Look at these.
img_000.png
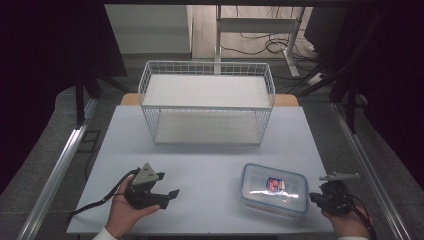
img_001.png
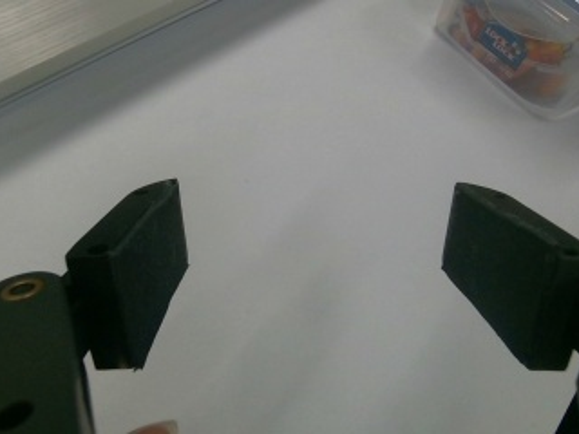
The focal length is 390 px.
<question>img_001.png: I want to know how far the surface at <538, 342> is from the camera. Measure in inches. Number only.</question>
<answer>3.1</answer>
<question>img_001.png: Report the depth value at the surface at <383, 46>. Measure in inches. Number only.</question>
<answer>11.0</answer>
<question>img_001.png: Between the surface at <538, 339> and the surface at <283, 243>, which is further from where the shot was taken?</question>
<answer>surface at <283, 243></answer>
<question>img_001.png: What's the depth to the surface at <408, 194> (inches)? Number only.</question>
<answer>8.5</answer>
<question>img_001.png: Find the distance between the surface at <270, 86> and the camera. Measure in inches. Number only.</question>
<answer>9.8</answer>
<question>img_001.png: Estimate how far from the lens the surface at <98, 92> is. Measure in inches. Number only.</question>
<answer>9.2</answer>
